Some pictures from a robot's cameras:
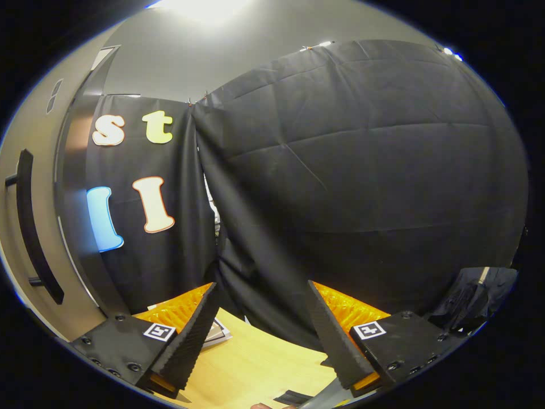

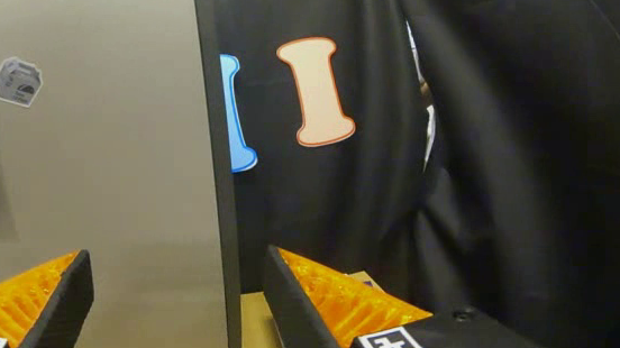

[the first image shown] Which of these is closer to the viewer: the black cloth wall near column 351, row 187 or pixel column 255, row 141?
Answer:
The black cloth wall near column 351, row 187
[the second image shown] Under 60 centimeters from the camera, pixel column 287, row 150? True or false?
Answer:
False
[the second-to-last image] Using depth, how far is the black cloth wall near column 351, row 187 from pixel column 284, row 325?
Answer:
85.9 centimeters
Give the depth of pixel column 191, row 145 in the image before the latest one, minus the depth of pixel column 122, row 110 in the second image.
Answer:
75.0 centimeters
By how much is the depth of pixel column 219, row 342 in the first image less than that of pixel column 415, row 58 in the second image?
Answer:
58.7 centimeters
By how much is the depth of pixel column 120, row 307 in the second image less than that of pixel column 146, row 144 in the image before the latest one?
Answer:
47.0 centimeters
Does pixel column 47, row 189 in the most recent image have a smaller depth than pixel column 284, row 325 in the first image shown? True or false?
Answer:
True
